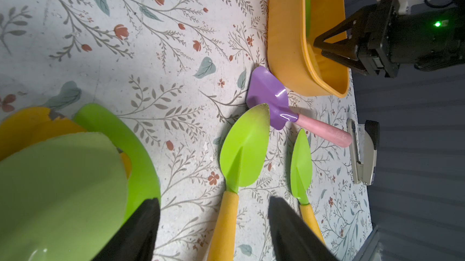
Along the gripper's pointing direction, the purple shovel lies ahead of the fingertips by 183 mm.
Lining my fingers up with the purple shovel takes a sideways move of 81 mm to the right.
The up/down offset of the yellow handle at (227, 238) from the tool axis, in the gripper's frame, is 93 mm down.
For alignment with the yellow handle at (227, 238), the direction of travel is right.
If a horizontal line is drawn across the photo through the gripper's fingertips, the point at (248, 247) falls below it.
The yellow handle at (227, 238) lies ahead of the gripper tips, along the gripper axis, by 36 mm.
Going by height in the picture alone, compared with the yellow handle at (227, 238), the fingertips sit higher.
